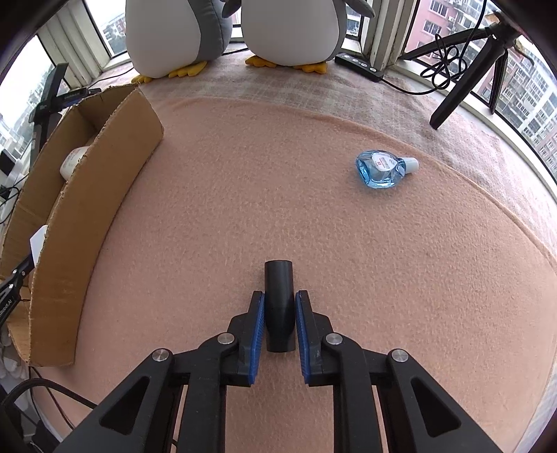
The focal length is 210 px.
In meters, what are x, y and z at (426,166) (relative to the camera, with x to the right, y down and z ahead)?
(0.132, -0.068, 0.152)

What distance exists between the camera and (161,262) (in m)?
0.135

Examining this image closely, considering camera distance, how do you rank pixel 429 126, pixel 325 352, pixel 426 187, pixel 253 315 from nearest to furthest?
1. pixel 325 352
2. pixel 253 315
3. pixel 426 187
4. pixel 429 126

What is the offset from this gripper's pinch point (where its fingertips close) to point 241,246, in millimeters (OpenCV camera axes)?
(-25, -34, 8)

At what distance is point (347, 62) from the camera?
0.649 feet

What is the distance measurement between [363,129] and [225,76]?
181 mm

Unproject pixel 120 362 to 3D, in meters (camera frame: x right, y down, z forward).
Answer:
(-0.124, 0.094, 0.113)

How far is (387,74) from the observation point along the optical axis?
0.199m

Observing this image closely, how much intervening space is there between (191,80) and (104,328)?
11.66 inches

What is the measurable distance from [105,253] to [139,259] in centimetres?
4.3

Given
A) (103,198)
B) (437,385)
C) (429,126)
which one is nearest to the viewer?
(437,385)

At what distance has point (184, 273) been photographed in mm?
133

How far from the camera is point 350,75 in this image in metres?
0.198

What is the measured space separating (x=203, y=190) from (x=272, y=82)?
0.153 m

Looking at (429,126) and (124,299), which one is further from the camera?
(429,126)

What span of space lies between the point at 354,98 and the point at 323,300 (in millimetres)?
203

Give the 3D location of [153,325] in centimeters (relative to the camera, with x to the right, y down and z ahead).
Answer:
(-8.7, 5.8, 12.3)

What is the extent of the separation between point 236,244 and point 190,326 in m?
0.063

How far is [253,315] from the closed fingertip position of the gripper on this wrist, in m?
0.036

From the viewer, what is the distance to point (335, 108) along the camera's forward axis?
0.176 meters

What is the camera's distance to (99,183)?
115 mm

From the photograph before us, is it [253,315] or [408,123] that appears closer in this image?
[253,315]

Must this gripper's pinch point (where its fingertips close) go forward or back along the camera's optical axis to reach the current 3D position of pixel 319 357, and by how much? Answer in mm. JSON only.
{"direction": "back", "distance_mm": 56}

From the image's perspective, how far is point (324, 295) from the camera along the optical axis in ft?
0.413

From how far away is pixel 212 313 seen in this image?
12.5 cm

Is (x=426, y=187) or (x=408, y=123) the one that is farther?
(x=408, y=123)

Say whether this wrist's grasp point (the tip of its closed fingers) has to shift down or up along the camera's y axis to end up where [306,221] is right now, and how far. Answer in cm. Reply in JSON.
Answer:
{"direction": "up", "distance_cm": 5.0}
